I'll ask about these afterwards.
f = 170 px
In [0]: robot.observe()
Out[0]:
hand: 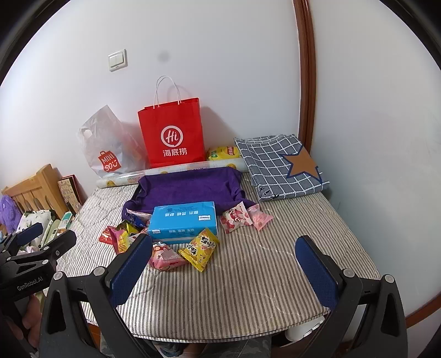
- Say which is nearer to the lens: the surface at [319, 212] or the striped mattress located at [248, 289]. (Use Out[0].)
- Going with the striped mattress located at [248, 289].
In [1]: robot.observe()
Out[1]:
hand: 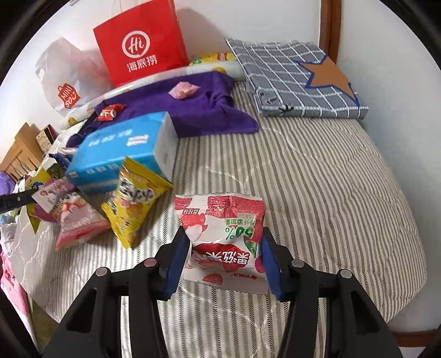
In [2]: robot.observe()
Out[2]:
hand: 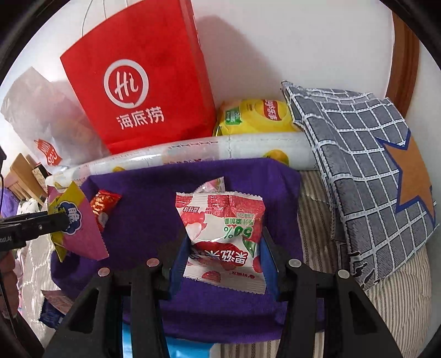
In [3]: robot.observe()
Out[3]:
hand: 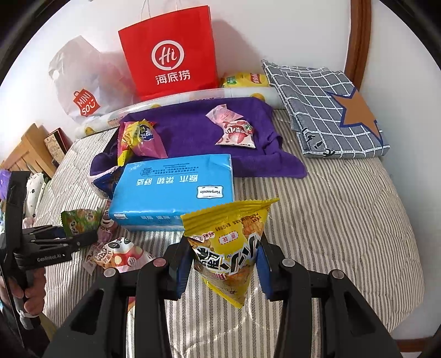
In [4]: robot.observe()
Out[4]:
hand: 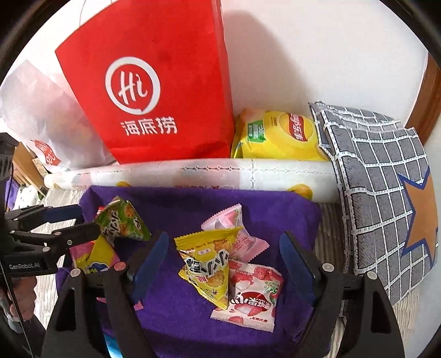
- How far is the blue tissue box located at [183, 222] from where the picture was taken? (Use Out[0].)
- That's 357 millimetres.
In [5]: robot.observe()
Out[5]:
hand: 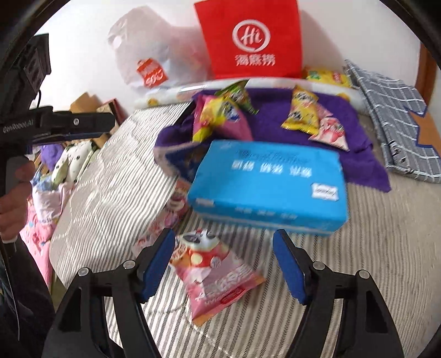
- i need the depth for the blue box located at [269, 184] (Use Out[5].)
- Somewhere near 147 millimetres.
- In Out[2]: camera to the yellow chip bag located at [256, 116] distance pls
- Estimated at 271 millimetres.
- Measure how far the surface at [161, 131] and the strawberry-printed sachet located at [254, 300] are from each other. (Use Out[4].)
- approx 231 millimetres
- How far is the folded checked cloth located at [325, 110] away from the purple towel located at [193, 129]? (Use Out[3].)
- About 299 millimetres apart.
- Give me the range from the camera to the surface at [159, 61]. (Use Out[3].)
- Looks like 311 millimetres.
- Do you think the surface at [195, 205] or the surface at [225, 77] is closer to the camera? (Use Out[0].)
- Going with the surface at [195, 205].
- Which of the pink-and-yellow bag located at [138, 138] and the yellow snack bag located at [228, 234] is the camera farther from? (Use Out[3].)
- I'd go with the pink-and-yellow bag.
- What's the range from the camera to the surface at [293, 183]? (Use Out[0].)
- Approximately 517 millimetres.
